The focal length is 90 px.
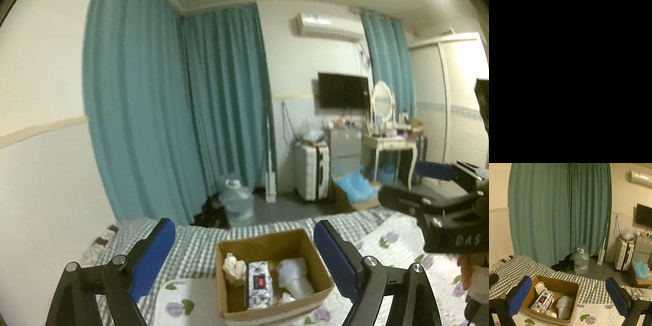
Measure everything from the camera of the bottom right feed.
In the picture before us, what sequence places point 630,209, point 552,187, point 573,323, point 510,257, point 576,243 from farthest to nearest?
point 576,243, point 630,209, point 552,187, point 510,257, point 573,323

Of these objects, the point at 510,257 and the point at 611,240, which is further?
the point at 611,240

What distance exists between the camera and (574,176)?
1.789 metres

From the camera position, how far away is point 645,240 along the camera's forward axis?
4.330ft

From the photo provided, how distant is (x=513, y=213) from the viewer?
2.481 feet

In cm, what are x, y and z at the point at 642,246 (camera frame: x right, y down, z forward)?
(132.7, 1.0, 135.4)

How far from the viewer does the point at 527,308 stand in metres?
0.260

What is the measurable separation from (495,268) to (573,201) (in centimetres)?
195.4

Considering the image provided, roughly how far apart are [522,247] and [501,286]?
0.647 m

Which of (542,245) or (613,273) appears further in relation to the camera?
(613,273)

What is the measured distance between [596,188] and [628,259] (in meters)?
1.600

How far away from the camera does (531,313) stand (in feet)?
0.902

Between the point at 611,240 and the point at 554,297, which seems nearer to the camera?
the point at 554,297

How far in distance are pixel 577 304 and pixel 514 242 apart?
31.40 inches

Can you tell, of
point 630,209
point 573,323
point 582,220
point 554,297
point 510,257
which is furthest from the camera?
point 582,220

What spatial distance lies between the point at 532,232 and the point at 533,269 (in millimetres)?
624

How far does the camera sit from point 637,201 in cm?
146.3

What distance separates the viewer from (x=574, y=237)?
2253mm

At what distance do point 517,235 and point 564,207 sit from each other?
119.7cm

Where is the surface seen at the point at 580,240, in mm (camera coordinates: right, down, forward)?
(245, -103, 2258)

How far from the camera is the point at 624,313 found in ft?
0.174

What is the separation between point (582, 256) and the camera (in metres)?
1.589

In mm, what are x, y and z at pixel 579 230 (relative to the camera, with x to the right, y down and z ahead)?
(205, -336, 2207)
